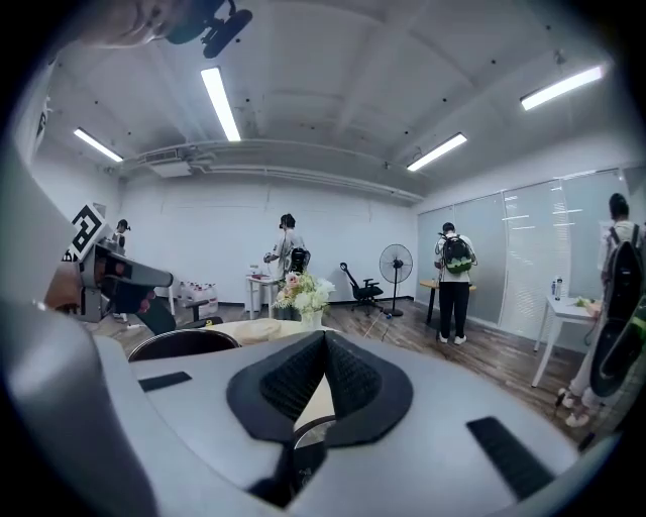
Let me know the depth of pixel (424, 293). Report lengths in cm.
Roughly 345.5 cm.
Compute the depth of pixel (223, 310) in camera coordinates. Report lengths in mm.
Roughly 2651 mm.
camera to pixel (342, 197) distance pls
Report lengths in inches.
Roughly 140.0 in.
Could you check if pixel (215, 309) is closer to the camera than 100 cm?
No.
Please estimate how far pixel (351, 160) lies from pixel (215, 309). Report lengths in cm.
Roughly 460.8 cm.
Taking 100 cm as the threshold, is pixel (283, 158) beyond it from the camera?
Yes.
